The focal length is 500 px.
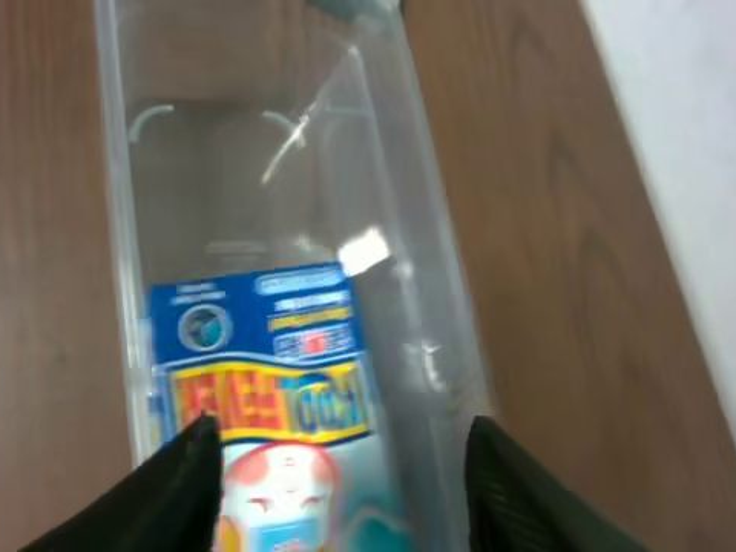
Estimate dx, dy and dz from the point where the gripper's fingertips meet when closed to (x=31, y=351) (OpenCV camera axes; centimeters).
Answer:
(-14.6, 0.0, 11.9)

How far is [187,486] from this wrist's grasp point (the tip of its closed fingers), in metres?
0.031

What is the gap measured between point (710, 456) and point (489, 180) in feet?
0.965

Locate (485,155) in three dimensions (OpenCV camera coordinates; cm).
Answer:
(8.7, -9.0, 37.7)

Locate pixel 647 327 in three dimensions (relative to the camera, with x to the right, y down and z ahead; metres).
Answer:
(0.230, 0.042, 0.420)

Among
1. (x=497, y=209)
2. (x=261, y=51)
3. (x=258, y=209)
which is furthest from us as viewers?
(x=497, y=209)

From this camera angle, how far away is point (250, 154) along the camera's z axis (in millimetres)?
287

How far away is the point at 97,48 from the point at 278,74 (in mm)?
102

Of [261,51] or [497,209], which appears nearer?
[261,51]

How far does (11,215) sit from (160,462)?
211mm

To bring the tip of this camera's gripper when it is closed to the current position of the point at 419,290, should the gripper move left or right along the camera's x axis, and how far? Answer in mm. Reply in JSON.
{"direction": "right", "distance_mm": 37}

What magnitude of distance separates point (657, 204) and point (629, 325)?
13.2 cm

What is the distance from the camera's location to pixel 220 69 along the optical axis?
29.0 cm

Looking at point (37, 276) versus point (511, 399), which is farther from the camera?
point (511, 399)

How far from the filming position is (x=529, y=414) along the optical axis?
34.0 centimetres

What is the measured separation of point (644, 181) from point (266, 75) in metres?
0.357

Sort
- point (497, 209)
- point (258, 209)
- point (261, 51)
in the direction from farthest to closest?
1. point (497, 209)
2. point (261, 51)
3. point (258, 209)

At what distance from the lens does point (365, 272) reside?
0.305 metres

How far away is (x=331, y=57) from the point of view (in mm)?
331

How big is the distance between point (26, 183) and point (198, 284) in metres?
0.098

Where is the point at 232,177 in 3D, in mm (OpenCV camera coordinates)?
(-77, -56, 278)

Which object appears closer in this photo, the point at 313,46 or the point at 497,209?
the point at 313,46

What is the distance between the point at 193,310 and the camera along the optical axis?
0.221m

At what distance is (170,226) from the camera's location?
10.07 inches

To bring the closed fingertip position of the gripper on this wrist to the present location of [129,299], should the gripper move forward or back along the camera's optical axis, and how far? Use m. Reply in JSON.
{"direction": "forward", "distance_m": 0.144}

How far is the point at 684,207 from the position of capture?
1.470 feet

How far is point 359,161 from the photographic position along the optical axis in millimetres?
322
